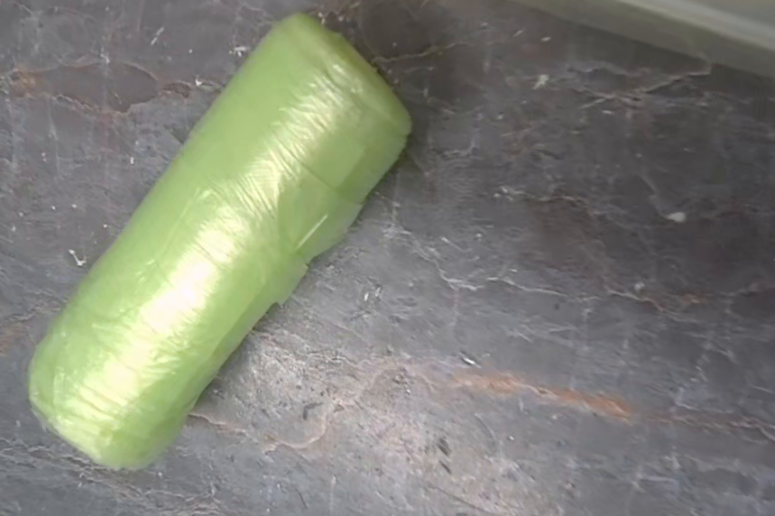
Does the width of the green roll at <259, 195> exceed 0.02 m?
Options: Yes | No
Yes
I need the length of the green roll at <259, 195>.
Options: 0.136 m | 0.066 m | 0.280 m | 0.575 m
0.136 m
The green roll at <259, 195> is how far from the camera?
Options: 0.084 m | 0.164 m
0.164 m
